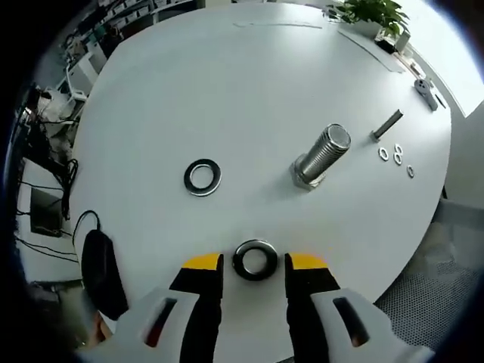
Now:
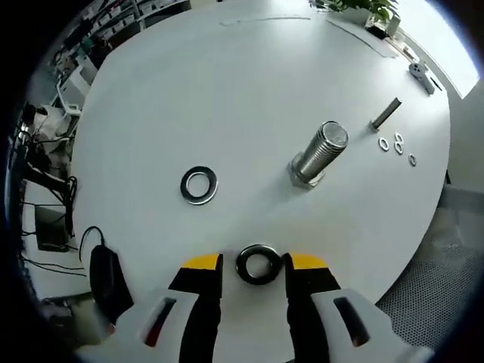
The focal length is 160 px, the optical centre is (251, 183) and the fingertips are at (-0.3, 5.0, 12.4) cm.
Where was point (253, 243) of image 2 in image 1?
[251, 238]
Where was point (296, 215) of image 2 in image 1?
[295, 214]
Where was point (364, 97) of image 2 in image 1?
[368, 108]
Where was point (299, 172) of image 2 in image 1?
[301, 172]
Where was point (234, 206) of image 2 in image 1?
[235, 201]
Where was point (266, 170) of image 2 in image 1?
[269, 168]
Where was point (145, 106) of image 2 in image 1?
[156, 99]
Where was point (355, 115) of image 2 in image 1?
[358, 123]
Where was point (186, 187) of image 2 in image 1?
[189, 179]
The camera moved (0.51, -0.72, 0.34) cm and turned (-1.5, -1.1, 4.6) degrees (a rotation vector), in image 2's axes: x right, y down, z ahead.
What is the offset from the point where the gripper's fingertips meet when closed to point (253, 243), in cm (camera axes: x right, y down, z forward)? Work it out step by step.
Match in image 1: (251, 238)
Lens distortion: small
Corrected for the turn = (251, 238) rotated by (1.5, 1.1, -4.6) degrees = (258, 233)
Disparity in y = 233 − 243 = -10 px
Pixels from centre = 233 − 183 = 50 px
Depth = (focal length × move down − pixels from centre × move ahead) ÷ disparity = (160 × (-0.72) − 50 × 0.34) ÷ (-10) = (-115.2 − 17) ÷ (-10) = -132.2 ÷ (-10) = 13.2 cm
Right of the camera ≈ 0.2 cm
Down from the camera ≈ 5.2 cm
Offset = (right, down, depth) − fingertips = (0.2, 5.2, 13.2) − (-0.3, 5.0, 12.4) = (0.5, 0.2, 0.8) cm
Between the fingers? maybe
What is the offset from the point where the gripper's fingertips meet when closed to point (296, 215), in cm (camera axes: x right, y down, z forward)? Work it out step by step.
Match in image 1: (295, 214)
Lens distortion: small
Corrected for the turn = (295, 214) rotated by (1.5, 1.1, -4.6) degrees = (300, 206)
Disparity in y = 206 − 215 = -9 px, too small to triangulate
Estimated depth ≈ 13.2 cm
Right of the camera ≈ 3.9 cm
Down from the camera ≈ 2.7 cm
Offset = (right, down, depth) − fingertips = (3.9, 2.7, 13.2) − (-0.3, 5.0, 12.4) = (4.2, -2.3, 0.8) cm
Between the fingers? no
